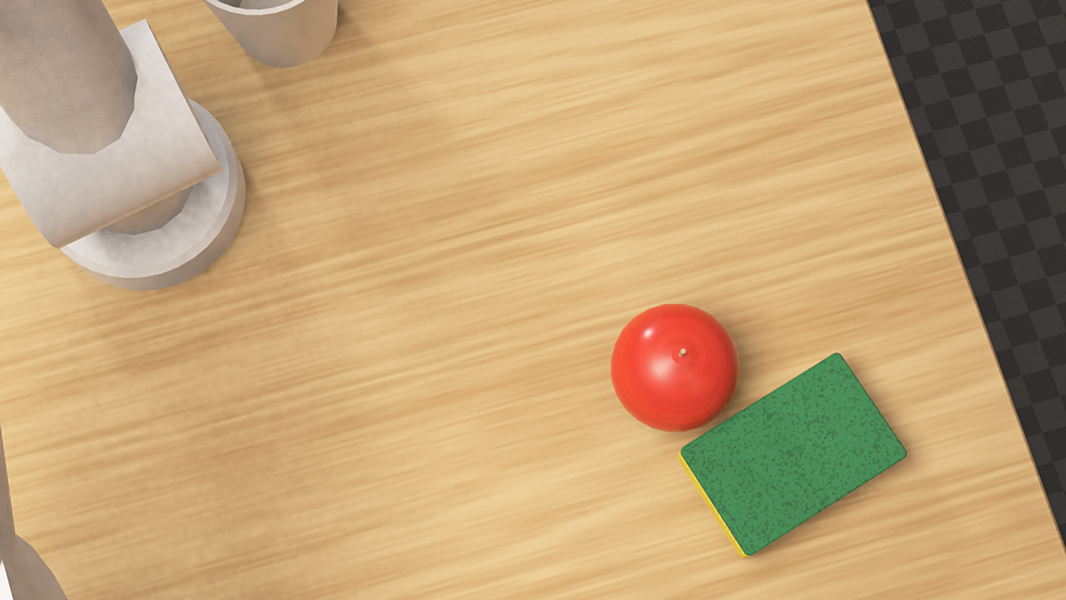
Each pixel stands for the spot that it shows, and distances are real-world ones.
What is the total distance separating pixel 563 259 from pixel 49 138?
294 mm

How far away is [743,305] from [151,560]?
14.13 inches

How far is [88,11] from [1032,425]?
124.6cm

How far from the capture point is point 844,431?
82.2cm

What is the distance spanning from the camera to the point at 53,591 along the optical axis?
2.108ft

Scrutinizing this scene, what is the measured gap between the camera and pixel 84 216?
2.466ft

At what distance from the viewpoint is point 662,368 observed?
79.0 cm

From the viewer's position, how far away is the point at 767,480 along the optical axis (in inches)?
32.09

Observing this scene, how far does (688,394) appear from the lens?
2.593 feet

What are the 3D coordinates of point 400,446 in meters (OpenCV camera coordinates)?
(-0.074, 0.082, 0.841)

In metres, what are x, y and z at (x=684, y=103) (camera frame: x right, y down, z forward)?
(0.089, -0.116, 0.894)

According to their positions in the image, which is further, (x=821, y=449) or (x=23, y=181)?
(x=821, y=449)

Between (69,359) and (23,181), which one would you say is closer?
(23,181)

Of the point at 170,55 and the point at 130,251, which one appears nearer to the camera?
the point at 130,251

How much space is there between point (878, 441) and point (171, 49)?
468mm

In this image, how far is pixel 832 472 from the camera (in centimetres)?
81.7

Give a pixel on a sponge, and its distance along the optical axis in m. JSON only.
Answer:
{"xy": [790, 454], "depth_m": 0.819}

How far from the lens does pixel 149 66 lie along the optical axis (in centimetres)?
73.8
